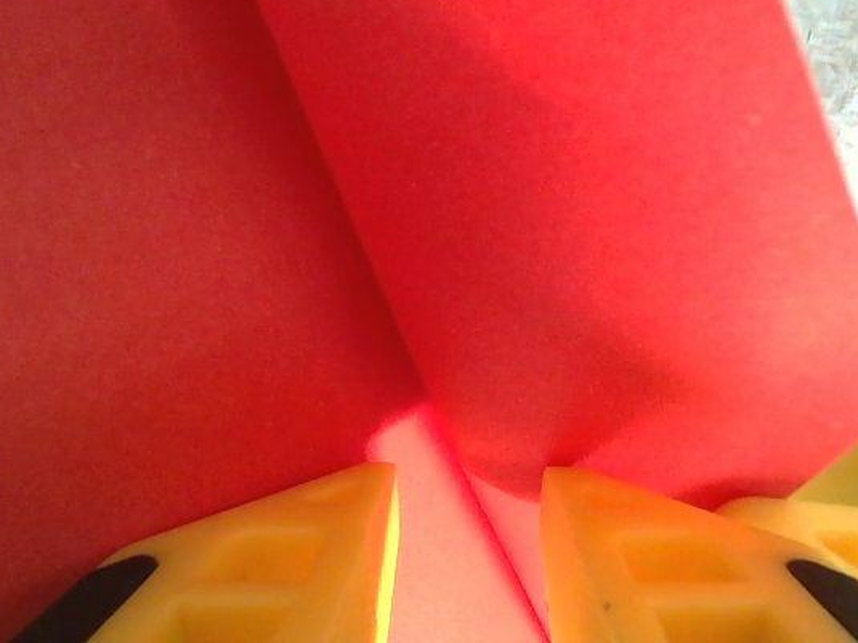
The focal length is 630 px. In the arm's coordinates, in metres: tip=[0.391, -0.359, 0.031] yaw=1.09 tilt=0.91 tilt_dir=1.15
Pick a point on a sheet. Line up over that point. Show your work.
Sheet: pixel (571, 194)
Spot straight below the gripper: (420, 465)
Error right in the image ≈ 0.002 m
Error up in the image ≈ 0.048 m
Image right, in the arm's axes = (cos(yaw), sin(yaw)) = (cos(1.09), sin(1.09)) = (0.462, 0.887)
Image up, in the arm's axes = (-sin(yaw), cos(yaw)) = (-0.887, 0.462)
Move = error right × image right + error up × image up = 0.002 × (0.462, 0.887) + 0.048 × (-0.887, 0.462) = (-0.042, 0.024) m
Goal = tip + move = (0.391, -0.359) + (-0.042, 0.024) = (0.349, -0.335) m
Distance to move = √((-0.042)² + 0.024²) = 0.048 m
Lined up already (within 0.02 m)? 0.048 ≥ 0.02, so no
